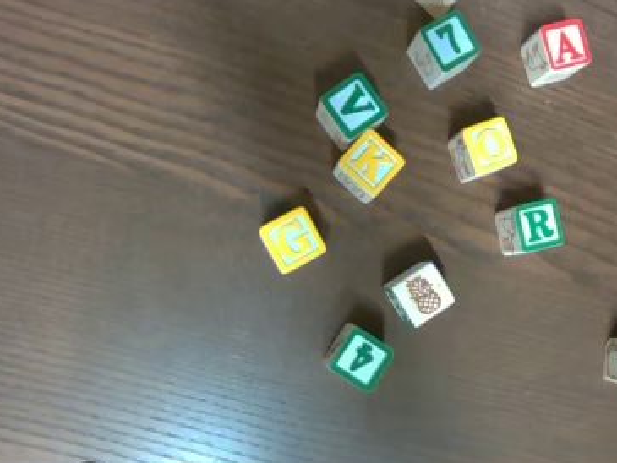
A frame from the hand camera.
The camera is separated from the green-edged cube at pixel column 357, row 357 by 32.7 cm.
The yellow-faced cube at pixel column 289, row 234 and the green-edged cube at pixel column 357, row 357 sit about 8.2 cm from each other.
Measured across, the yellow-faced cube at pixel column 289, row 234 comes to 3.0 cm.
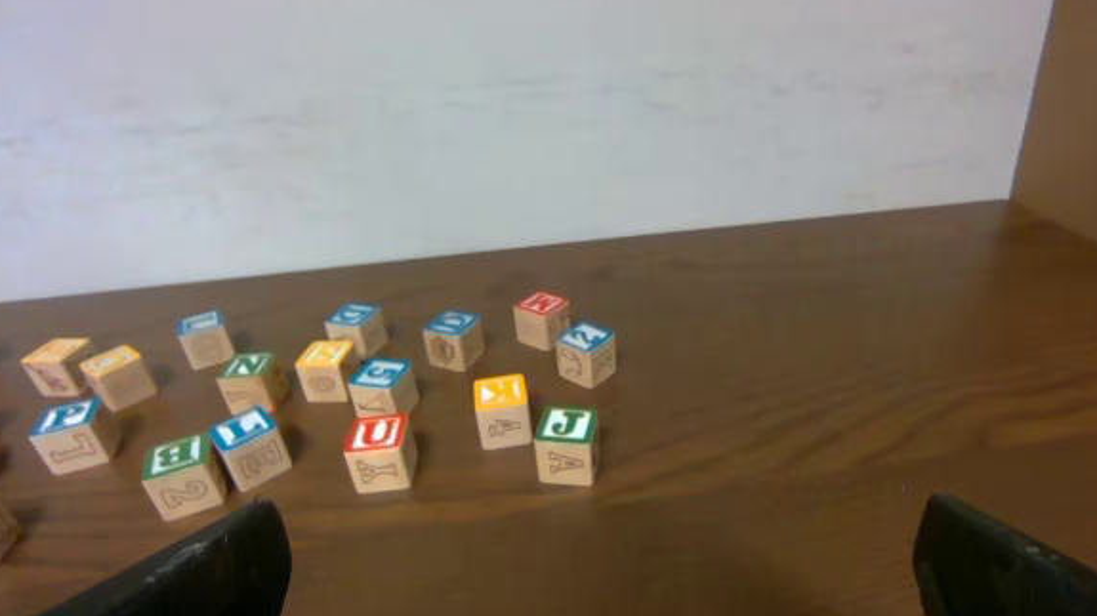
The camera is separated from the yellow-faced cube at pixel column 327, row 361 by 39.8 cm.
